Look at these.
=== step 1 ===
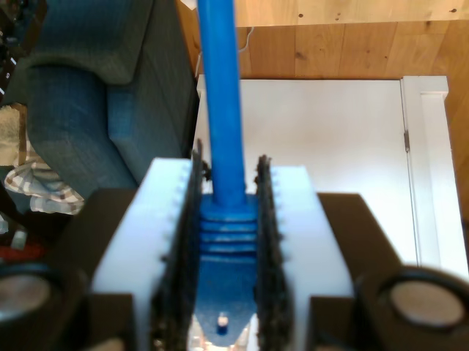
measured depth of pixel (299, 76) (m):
2.02
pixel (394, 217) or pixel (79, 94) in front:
pixel (79, 94)
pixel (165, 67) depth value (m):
1.53
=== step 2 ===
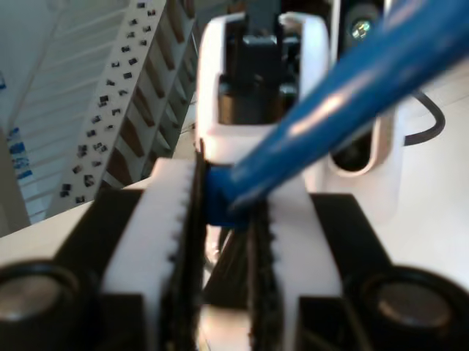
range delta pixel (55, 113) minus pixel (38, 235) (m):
1.51
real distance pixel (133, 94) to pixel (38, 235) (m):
1.71
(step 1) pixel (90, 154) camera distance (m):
1.14
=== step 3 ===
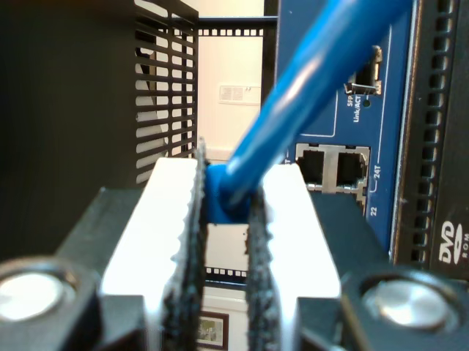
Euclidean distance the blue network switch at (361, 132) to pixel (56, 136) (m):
0.20
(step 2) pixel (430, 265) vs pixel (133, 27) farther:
pixel (133, 27)
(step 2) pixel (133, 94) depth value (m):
2.95
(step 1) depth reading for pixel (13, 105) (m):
1.66
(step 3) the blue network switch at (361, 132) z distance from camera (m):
0.16
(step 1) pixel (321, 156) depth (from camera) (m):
1.85
